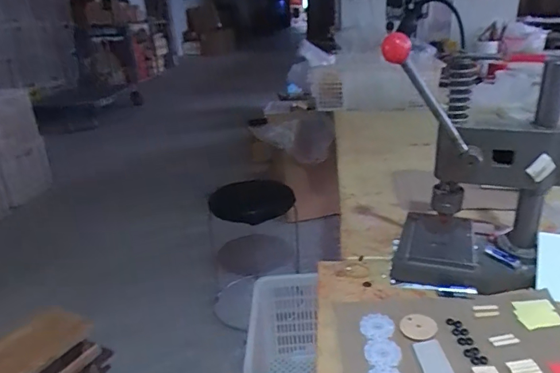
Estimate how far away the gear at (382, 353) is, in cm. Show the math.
Edges: (363, 352), (401, 353)
Real size ≈ 4.1 cm
Size in the image = √((401 - 363)² + (353 - 352)²) = 38 px
Focal length ≈ 440 px
Depth = focal length × real size / size in the image = 440 × 4.1 / 38 = 47.5 cm
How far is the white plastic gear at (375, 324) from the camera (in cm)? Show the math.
Edges: (359, 326), (395, 326)
Real size ≈ 4.2 cm
Size in the image = 395 - 359 = 36 px
Depth = focal length × real size / size in the image = 440 × 4.2 / 36 = 51.3 cm
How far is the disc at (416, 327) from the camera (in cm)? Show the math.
Edges: (399, 327), (438, 327)
Real size ≈ 4.6 cm
Size in the image = 438 - 399 = 39 px
Depth = focal length × real size / size in the image = 440 × 4.6 / 39 = 51.9 cm
